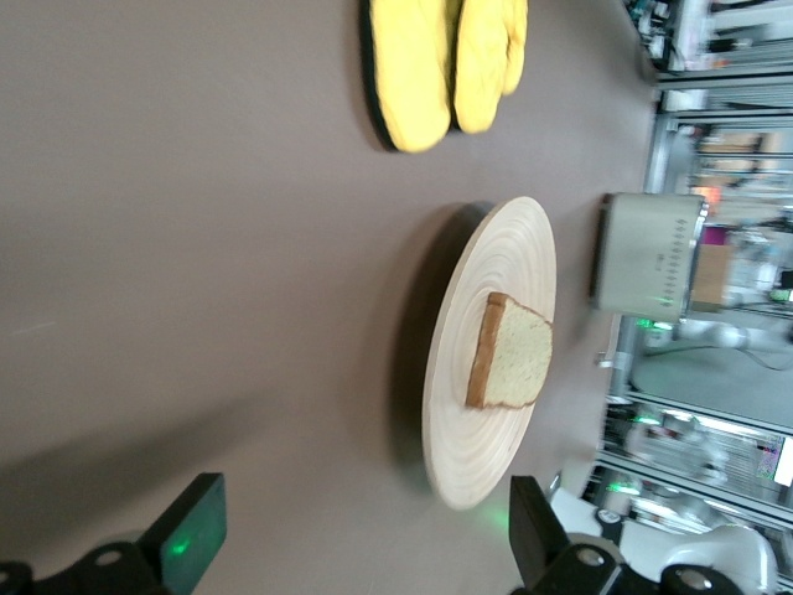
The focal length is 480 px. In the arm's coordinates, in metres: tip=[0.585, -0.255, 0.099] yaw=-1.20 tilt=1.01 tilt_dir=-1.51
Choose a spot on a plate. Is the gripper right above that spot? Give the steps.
Plate: at (508, 257)
Where the gripper would land: (184, 400)
Error right in the image ≈ 0.302 m
Error up in the image ≈ 0.003 m
Image right, in the arm's axes = (cos(yaw), sin(yaw)) = (cos(-1.20), sin(-1.20)) = (0.362, -0.932)
Image up, in the arm's axes = (-sin(yaw), cos(yaw)) = (0.932, 0.362)
Move = error right × image right + error up × image up = 0.302 × (0.362, -0.932) + 0.003 × (0.932, 0.362) = (0.112, -0.280) m
Goal = tip + move = (0.585, -0.255) + (0.112, -0.280) = (0.697, -0.535) m
Length of the move = √(0.112² + (-0.280)²) = 0.302 m
Lined up (within 0.02 m)? 0.302 ≥ 0.02, so no
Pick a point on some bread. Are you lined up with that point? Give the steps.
Bread: at (516, 337)
Where the gripper would land: (184, 400)
Error right in the image ≈ 0.286 m
Error up in the image ≈ -0.067 m (as if seen from straight overhead; perspective puts the point's pixel above the landing spot)
Image right, in the arm's axes = (cos(yaw), sin(yaw)) = (cos(-1.20), sin(-1.20)) = (0.362, -0.932)
Image up, in the arm's axes = (-sin(yaw), cos(yaw)) = (0.932, 0.362)
Move = error right × image right + error up × image up = 0.286 × (0.362, -0.932) + (-0.067) × (0.932, 0.362) = (0.041, -0.291) m
Goal = tip + move = (0.585, -0.255) + (0.041, -0.291) = (0.626, -0.546) m
Length of the move = √(0.041² + (-0.291)²) = 0.294 m
Lined up (within 0.02 m)? 0.294 ≥ 0.02, so no
